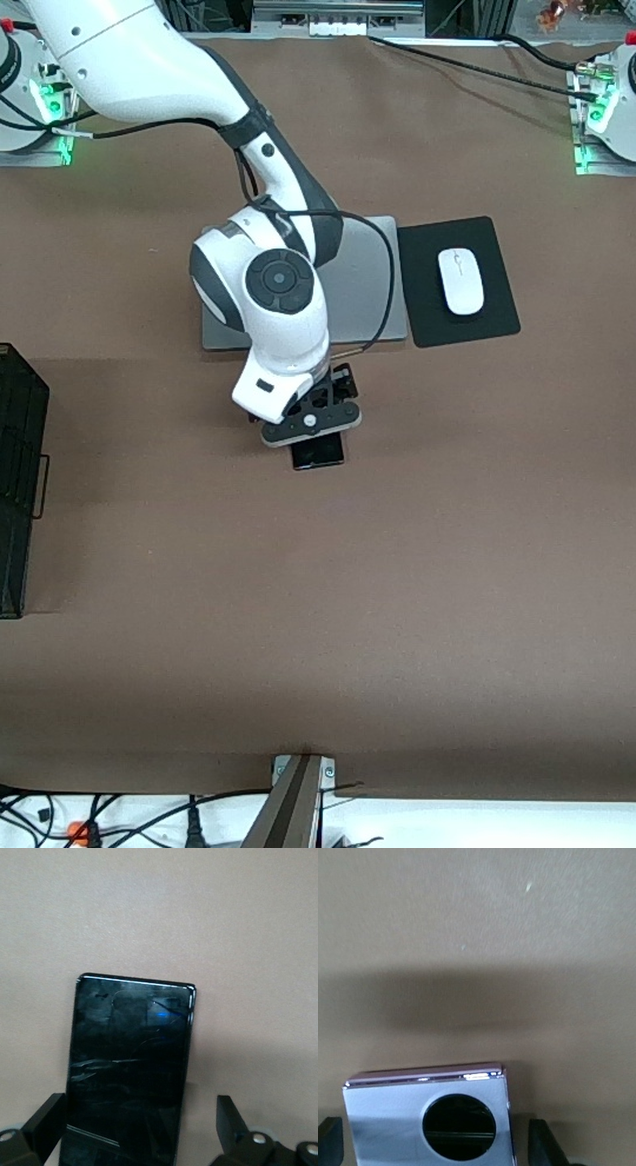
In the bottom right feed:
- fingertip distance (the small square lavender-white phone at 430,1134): 3.2 cm.
